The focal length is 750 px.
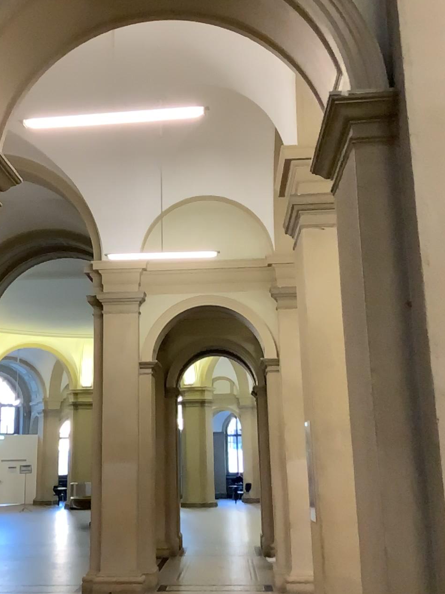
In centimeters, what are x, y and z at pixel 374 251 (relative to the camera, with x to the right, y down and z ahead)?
(63, -19, 319)

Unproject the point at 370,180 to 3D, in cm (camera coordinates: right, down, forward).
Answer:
(63, -50, 325)

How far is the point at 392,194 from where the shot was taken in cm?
311

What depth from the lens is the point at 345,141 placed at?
3.21 m

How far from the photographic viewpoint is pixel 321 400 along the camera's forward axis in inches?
154

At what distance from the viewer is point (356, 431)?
314 cm

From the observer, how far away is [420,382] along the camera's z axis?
114 inches

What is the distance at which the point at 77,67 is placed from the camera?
4156mm

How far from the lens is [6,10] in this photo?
3.42 m

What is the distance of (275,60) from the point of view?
396cm

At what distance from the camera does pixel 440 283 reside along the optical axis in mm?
2888
